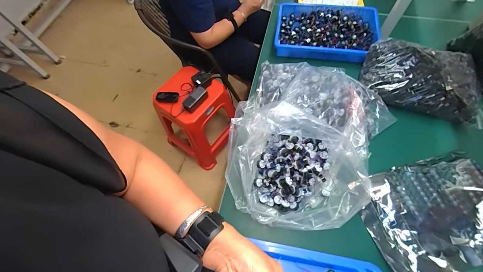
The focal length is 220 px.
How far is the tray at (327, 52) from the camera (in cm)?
83.3
